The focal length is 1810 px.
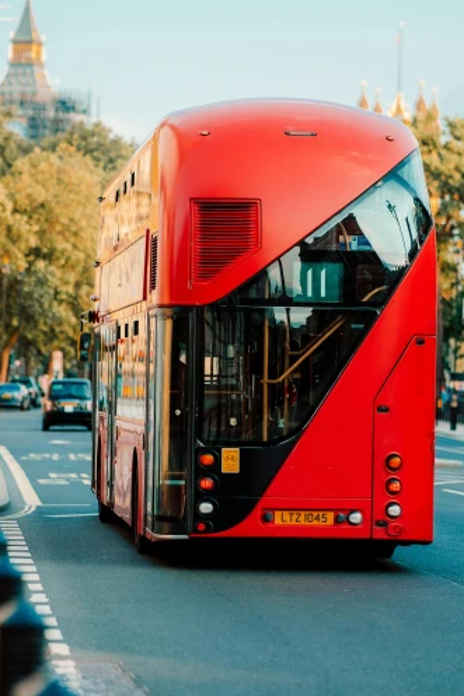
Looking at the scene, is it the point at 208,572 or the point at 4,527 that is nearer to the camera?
the point at 208,572

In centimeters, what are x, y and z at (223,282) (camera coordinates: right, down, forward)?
(-7, -56, 1548)

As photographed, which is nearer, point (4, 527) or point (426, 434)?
point (426, 434)

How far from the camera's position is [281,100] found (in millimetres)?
16546

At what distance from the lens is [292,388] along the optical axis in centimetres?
1558

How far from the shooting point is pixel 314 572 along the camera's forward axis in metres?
16.2

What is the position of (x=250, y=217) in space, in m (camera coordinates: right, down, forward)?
(0.16, -1.12, 15.54)

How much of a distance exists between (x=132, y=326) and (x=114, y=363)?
7.24 ft

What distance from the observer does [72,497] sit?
26.2 m

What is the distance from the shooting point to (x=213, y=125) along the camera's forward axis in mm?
15833

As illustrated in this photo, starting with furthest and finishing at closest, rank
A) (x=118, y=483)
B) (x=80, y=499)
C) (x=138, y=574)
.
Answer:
(x=80, y=499) → (x=118, y=483) → (x=138, y=574)

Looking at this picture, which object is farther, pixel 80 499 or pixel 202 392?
pixel 80 499

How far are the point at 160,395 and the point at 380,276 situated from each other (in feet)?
7.10

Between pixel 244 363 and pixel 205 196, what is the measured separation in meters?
1.47

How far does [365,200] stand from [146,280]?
87.6 inches

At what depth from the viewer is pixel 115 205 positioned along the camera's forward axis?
67.8 feet

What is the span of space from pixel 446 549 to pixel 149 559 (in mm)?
3651

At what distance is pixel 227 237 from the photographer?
1557cm

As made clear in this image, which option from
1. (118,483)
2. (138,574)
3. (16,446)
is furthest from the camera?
(16,446)

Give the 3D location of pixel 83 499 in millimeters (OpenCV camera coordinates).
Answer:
(-2127, 2167, 25868)

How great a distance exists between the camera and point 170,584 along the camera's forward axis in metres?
14.7

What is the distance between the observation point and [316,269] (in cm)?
1561

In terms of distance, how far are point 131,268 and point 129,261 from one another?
0.68 feet
